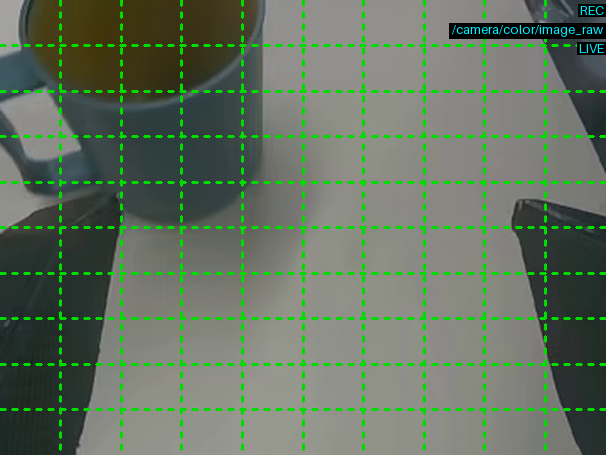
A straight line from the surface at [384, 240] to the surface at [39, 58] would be 146 mm long.
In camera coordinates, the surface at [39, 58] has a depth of 206 mm.
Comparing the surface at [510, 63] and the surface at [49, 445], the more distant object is the surface at [510, 63].
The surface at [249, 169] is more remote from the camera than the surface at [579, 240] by 189 mm.
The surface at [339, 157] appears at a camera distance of 288 mm.
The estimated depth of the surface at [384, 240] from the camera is 271 mm.
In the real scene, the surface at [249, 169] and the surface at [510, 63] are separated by 137 mm, point to point.
